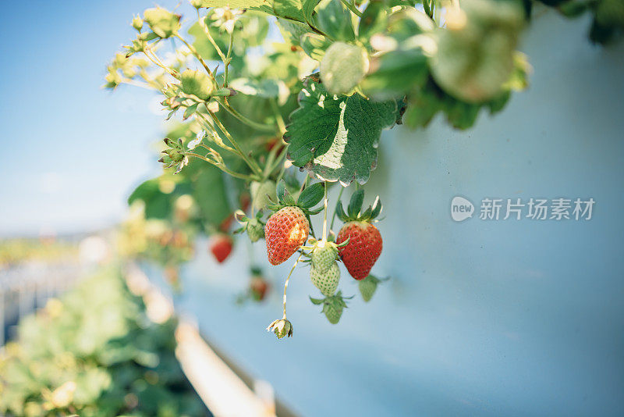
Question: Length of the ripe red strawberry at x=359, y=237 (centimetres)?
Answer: 5.5

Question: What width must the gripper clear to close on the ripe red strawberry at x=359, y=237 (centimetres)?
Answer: 2.7

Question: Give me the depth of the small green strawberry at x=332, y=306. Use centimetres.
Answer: 26.5

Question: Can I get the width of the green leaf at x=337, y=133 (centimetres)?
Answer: 6.5

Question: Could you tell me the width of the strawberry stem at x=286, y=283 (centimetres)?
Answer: 0.2

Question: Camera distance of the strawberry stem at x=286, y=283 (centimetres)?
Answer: 23.5

